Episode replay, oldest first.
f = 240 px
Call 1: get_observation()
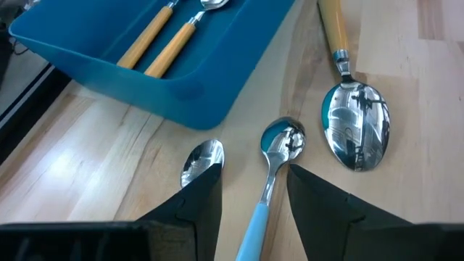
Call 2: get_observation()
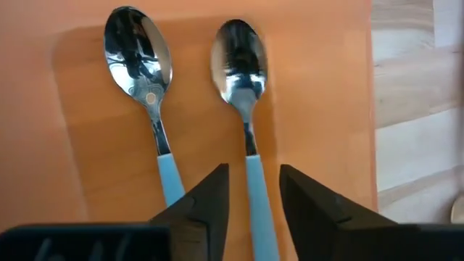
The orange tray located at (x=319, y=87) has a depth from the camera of 140 millimetres.
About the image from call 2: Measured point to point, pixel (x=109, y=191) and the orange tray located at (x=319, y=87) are 132 millimetres apart.
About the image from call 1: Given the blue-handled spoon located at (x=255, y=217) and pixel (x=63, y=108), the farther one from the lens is pixel (x=63, y=108).
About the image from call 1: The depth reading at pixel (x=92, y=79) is 188 millimetres.
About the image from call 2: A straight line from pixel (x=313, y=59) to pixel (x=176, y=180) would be 102 millimetres long.
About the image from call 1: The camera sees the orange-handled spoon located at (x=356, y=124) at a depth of 156 millimetres.
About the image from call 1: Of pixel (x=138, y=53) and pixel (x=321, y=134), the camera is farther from pixel (x=138, y=53).
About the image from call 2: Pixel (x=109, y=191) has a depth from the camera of 124 millimetres.
